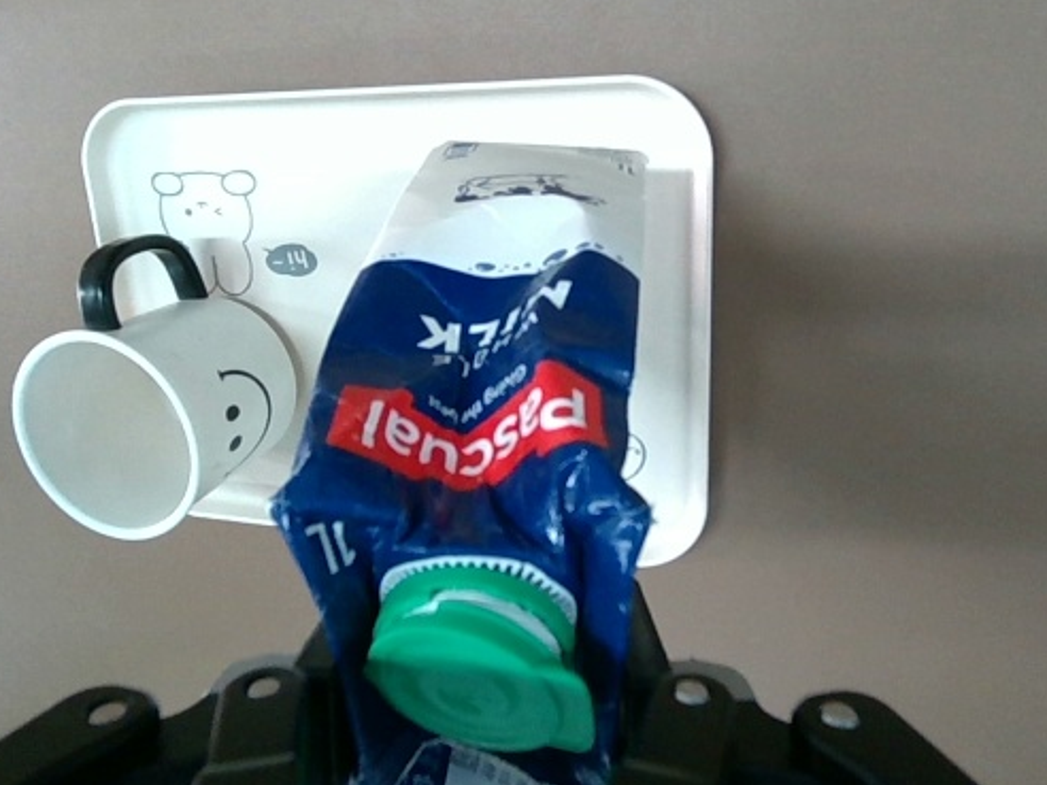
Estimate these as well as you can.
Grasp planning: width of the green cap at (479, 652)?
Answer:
3.1 cm
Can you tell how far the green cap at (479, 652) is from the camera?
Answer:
11.6 cm
